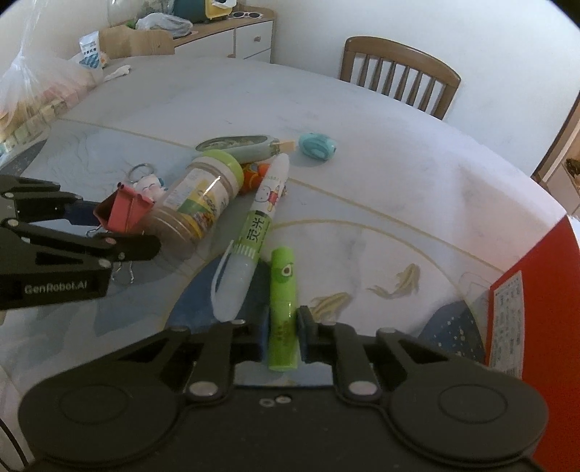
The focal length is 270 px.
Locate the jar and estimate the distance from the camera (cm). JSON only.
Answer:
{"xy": [198, 203], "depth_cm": 17.2}

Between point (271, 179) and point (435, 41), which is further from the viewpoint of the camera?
point (435, 41)

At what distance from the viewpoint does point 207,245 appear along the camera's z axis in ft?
0.662

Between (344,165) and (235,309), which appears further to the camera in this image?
(344,165)

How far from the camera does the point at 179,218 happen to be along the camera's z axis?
16.2cm

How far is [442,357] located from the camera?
6.7 cm

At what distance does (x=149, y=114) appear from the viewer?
0.314 meters

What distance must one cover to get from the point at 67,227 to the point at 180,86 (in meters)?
0.308

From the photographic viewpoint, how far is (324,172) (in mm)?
262

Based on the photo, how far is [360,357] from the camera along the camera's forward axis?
0.236 ft

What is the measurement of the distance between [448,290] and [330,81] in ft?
1.314

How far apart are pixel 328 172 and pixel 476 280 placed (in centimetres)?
18.1

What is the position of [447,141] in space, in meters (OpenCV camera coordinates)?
(0.257, -0.168, 0.343)

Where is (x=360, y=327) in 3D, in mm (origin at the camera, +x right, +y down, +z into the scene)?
(52, 54, 175)

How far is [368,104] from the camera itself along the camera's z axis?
37.2 centimetres

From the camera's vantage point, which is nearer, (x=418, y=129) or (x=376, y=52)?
(x=418, y=129)

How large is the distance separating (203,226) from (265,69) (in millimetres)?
402

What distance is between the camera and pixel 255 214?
19.0 cm
